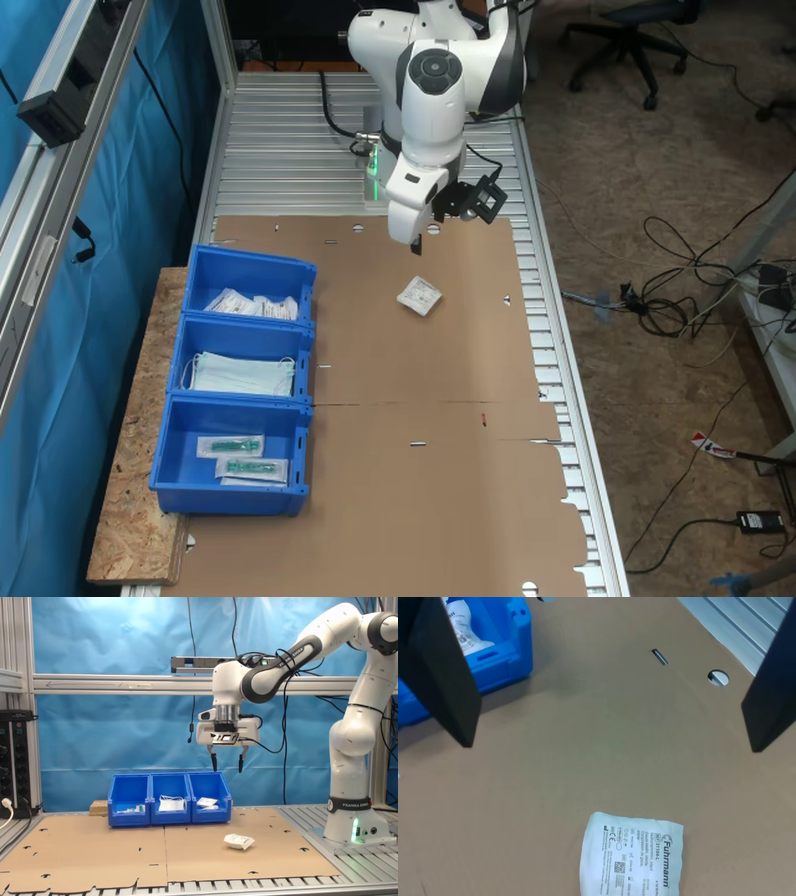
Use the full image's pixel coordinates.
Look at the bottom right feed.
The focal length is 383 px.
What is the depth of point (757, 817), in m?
0.364
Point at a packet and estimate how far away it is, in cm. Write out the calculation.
Pixel: (633, 856)
Edge pixels: (581, 853), (681, 857)
Size in pixels = √((681 − 581)² + (857 − 853)²) = 100 px
Physical size ≈ 8.4 cm
Depth = focal length × physical size / size in pixels = 383 × 8.4 / 100 = 32.2 cm
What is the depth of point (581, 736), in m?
0.403
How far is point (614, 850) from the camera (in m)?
0.312
